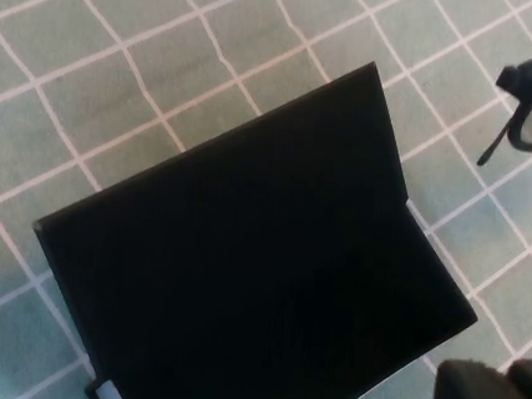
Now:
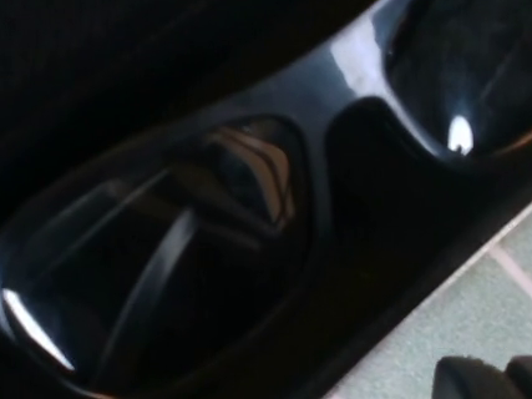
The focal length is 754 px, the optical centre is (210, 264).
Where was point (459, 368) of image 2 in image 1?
on the gripper
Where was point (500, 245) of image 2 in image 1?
out of view
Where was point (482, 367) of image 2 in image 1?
on the gripper
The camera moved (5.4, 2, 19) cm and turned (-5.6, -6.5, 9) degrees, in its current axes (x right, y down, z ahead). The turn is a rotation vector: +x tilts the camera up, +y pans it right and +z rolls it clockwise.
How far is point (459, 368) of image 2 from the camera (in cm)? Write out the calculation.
In image 1: it moves with the camera, so can't triangulate
Depth by eye ≈ 10.7 cm
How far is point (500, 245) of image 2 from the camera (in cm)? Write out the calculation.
In image 1: out of view, so can't triangulate
Depth by eye ≈ 15.8 cm
